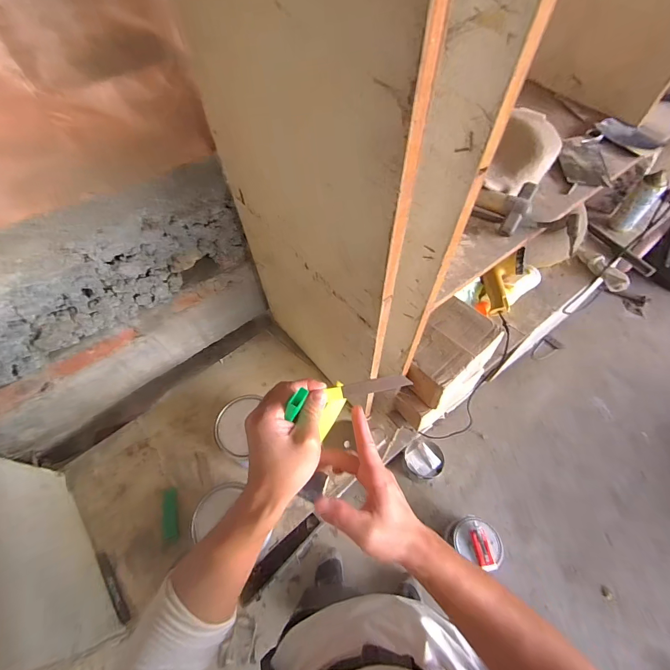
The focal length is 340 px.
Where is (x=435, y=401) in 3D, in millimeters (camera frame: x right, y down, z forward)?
(190, 126, 653)

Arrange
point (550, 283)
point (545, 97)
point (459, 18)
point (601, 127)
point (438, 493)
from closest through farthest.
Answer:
point (459, 18), point (601, 127), point (545, 97), point (550, 283), point (438, 493)

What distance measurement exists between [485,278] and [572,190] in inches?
13.14

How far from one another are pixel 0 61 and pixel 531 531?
5.541 feet

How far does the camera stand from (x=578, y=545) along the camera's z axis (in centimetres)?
120.3

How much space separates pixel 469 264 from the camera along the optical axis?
1.586 ft

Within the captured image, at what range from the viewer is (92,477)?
29.08 inches

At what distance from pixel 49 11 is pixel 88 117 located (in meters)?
0.10

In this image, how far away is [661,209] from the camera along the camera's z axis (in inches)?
38.25

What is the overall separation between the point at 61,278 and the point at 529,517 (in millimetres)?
1538

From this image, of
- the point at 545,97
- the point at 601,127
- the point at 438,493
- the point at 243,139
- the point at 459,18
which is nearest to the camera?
the point at 459,18

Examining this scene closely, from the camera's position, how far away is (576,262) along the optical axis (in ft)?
3.24

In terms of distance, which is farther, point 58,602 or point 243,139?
point 58,602

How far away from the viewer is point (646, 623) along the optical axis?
42.36 inches

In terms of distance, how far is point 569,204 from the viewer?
0.54 metres

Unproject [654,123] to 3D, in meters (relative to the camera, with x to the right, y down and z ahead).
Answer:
(0.605, -0.400, 0.653)

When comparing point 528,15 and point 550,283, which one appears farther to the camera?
point 550,283

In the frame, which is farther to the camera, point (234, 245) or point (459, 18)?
point (234, 245)

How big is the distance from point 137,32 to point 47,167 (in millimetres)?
208

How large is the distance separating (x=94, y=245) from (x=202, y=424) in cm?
43.7

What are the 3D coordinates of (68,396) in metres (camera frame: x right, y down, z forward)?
(-0.561, 0.129, 0.725)

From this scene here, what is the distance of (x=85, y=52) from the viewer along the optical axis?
0.41 meters

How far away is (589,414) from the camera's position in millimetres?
1406
